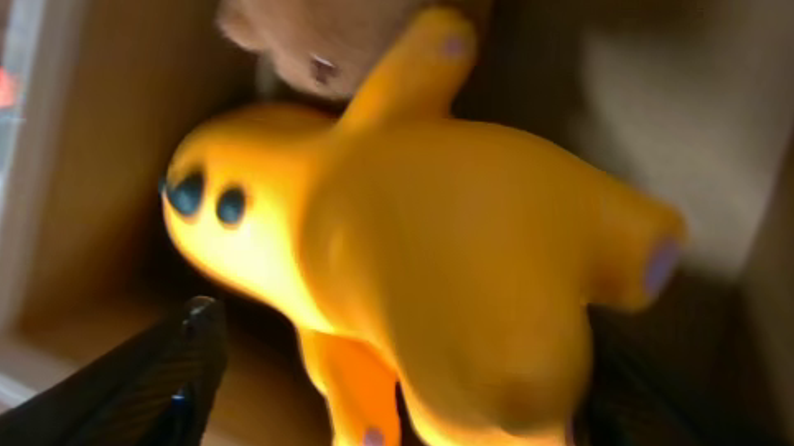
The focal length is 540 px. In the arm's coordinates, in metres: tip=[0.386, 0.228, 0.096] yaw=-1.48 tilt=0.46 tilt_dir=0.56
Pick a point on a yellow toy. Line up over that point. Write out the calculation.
Yellow toy: pixel (401, 219)
Spot straight below the gripper: (389, 345)
Gap right in the image ~ 0.002 m
Gap up in the image ~ 0.022 m
Image right, in the arm's axes = (cos(yaw), sin(yaw)) = (cos(-1.48), sin(-1.48)) = (0.091, -0.996)
Image up, in the arm's axes = (-sin(yaw), cos(yaw)) = (0.996, 0.091)
Move = gap right * image right + gap up * image up = 0.002 * (0.091, -0.996) + 0.022 * (0.996, 0.091) = (0.022, 0.000) m
New position = tip + move = (0.386, 0.228) + (0.022, 0.000) = (0.408, 0.228) m
Length of the move = sqrt(0.022**2 + 0.000**2) = 0.022 m
Lined up to begin with (within 0.02 m)? 0.022 >= 0.02, so no
